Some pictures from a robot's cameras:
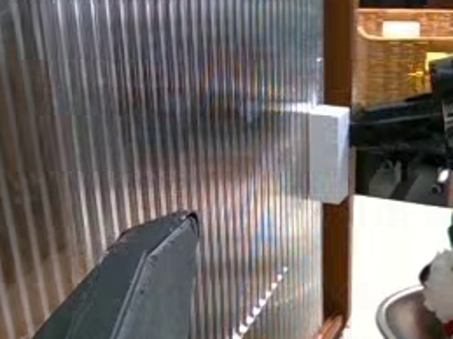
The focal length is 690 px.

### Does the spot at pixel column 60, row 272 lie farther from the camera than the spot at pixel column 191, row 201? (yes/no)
No.

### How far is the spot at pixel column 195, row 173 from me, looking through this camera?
30 cm.

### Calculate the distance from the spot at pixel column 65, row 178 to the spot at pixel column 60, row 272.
3 cm.

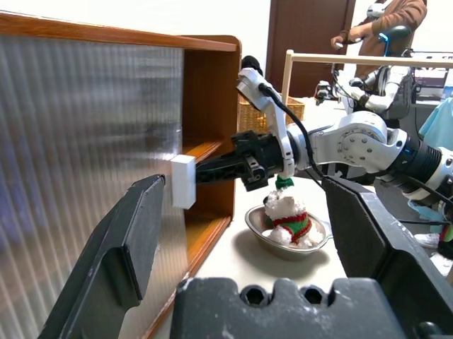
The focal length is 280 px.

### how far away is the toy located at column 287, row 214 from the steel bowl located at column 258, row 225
6 cm.

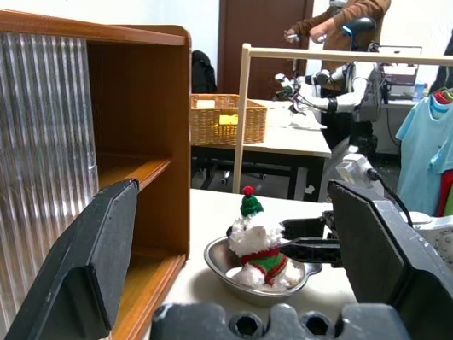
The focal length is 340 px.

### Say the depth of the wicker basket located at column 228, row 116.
123 cm.

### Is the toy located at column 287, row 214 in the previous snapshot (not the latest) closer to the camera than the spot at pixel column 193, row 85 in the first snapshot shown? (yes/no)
No.

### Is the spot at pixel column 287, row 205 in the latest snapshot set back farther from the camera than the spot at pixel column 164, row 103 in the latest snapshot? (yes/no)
Yes.

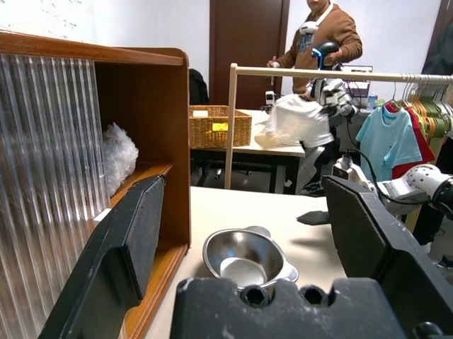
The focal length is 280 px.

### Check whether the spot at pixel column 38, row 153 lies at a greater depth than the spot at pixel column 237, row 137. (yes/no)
No.

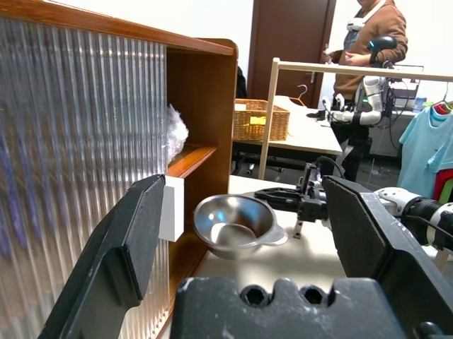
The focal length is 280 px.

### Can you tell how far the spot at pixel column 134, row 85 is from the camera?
20 cm.

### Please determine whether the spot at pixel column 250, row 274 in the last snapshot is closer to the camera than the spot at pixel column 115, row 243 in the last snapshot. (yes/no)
No.

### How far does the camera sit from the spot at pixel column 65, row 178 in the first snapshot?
24 cm.

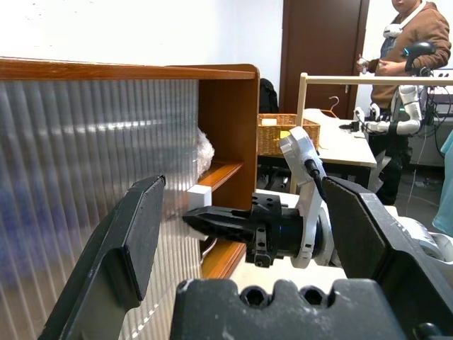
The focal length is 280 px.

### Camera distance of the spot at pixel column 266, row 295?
6 cm.

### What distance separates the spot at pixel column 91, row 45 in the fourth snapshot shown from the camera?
21 cm.

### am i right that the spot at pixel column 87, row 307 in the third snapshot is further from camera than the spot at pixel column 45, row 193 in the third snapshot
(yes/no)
No.

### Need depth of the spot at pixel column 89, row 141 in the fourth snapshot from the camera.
22 cm.

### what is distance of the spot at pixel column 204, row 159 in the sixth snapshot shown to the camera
32 cm.

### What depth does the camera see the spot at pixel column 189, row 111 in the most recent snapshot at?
28 cm.

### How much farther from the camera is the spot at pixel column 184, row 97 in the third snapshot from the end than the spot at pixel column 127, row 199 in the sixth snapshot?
33 cm.

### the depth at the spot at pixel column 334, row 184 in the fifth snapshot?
10 cm.

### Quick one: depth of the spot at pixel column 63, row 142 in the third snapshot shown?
21 cm.

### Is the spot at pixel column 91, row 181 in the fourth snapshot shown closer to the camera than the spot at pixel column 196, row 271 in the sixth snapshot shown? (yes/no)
Yes.

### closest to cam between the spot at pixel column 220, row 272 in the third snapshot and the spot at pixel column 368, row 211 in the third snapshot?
The spot at pixel column 368, row 211 in the third snapshot.

